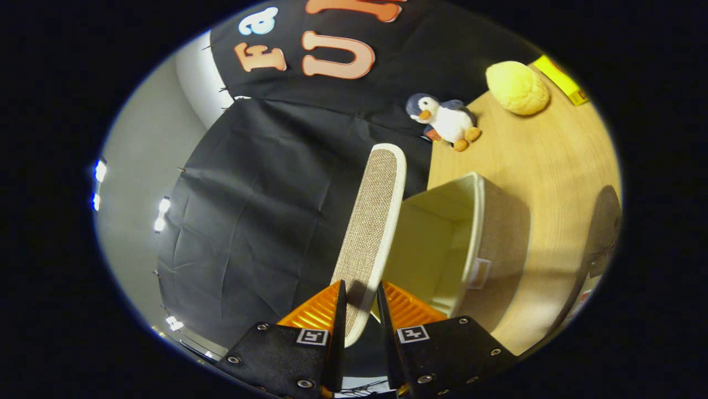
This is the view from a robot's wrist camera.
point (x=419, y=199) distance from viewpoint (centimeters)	33.6
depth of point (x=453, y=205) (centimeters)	31.6
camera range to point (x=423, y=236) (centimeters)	36.7
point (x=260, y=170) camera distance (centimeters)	85.5
